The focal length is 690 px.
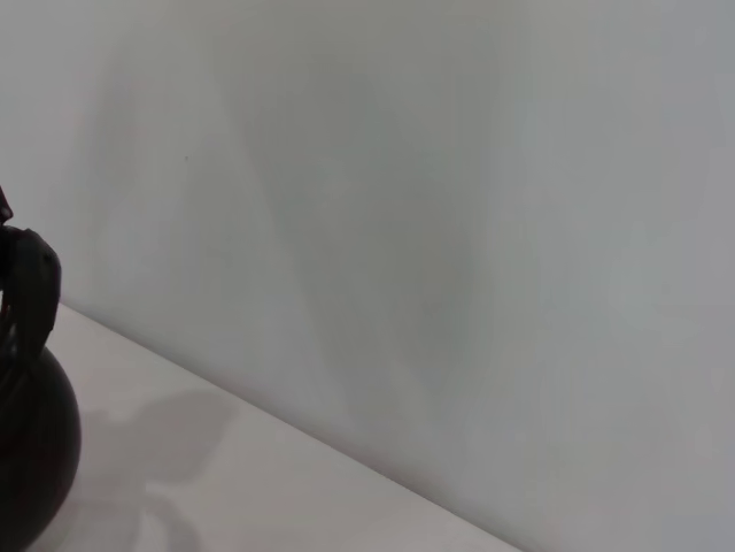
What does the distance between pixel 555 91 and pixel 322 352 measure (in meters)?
0.230

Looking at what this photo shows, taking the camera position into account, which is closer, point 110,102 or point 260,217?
point 260,217

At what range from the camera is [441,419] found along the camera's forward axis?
0.433 meters

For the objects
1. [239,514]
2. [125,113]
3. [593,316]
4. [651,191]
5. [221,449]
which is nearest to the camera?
[651,191]

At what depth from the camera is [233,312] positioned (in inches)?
19.99

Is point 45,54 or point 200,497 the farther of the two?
point 45,54

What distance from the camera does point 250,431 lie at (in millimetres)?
485

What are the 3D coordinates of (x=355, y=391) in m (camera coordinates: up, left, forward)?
(-0.076, 0.013, 0.466)

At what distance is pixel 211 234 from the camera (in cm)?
49.8

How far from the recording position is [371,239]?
1.387 feet

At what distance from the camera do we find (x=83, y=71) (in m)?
0.523

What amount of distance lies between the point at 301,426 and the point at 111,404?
13.1 centimetres

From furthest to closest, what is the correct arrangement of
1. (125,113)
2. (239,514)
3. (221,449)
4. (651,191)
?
1. (125,113)
2. (221,449)
3. (239,514)
4. (651,191)

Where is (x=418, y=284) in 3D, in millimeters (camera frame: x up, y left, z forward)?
(-4, -26, 414)

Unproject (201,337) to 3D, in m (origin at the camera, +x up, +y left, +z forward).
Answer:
(-0.046, 0.133, 0.536)

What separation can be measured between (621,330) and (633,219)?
0.191ft

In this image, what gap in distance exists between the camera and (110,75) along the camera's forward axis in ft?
1.665

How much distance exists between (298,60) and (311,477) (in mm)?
261

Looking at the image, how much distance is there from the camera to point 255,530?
390 mm

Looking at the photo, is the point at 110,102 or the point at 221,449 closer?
the point at 221,449

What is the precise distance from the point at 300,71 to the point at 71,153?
0.242 metres

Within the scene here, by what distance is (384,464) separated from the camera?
1.546 feet

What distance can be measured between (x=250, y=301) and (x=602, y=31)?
0.953 ft
